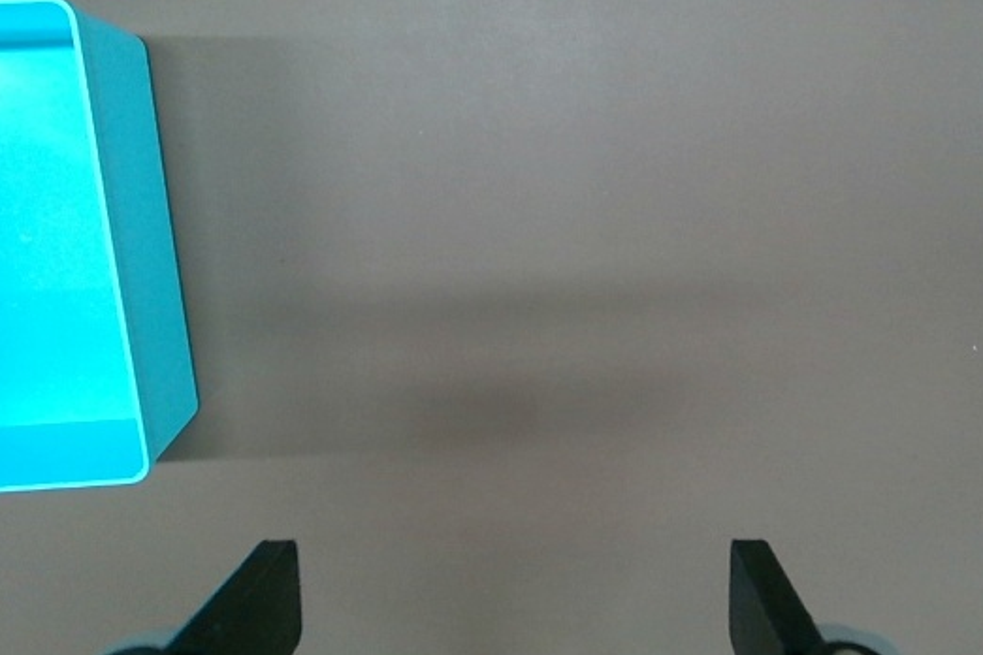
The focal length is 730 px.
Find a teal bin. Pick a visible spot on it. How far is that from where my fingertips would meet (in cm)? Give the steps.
Where the fingertips would meet: at (517, 553), depth ~ 16.4 cm
Teal bin: at (74, 367), depth ~ 58.9 cm
Forward = object depth - fingertip depth = 58.9 - 16.4 = 42.5 cm
Right of the fingertips ~ -38.8 cm
Down from the fingertips ~ 1.2 cm
Straight-line distance = sqrt(forward**2 + right**2 + down**2) = sqrt(42.5**2 + (-38.8)**2 + 1.2**2) = 57.6 cm
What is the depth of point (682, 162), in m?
0.582
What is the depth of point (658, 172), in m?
0.583
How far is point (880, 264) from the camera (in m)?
0.608
